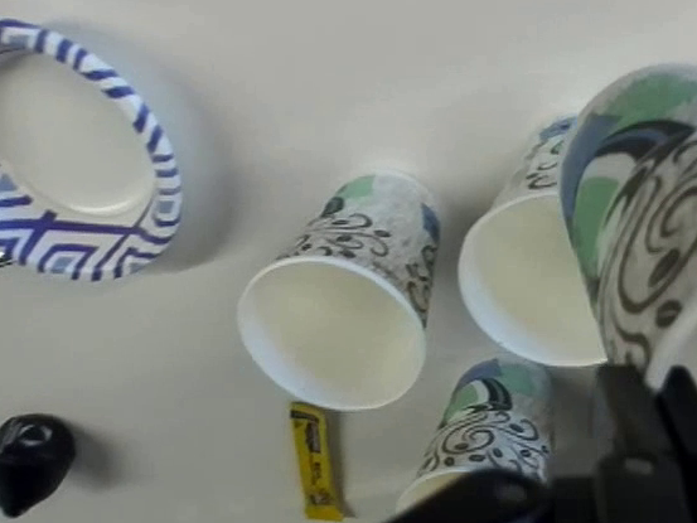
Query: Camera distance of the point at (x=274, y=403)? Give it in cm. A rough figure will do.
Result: about 64cm
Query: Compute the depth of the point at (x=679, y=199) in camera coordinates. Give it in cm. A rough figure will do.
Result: about 17cm
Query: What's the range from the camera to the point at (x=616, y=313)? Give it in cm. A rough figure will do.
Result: about 17cm
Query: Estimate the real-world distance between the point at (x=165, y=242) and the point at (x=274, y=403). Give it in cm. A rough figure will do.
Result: about 15cm
